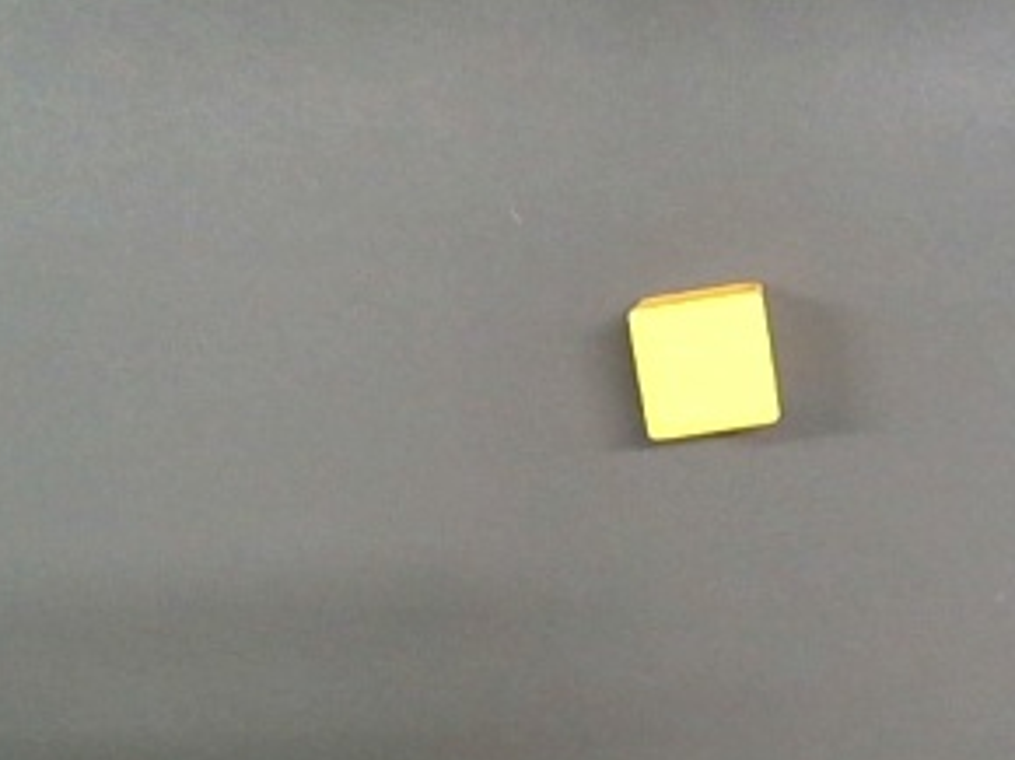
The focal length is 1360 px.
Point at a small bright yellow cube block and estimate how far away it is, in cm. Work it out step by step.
Pixel: (705, 365)
Endpoints: (693, 293), (715, 432)
Size in the image = sqrt((715 - 693)^2 + (432 - 293)^2) = 141 px
Physical size: about 5.2 cm
Distance = focal length * physical size / size in the image = 1360 * 5.2 / 141 = 50.2 cm
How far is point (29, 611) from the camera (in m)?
0.596
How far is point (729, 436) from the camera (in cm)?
56.5
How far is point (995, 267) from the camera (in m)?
0.546
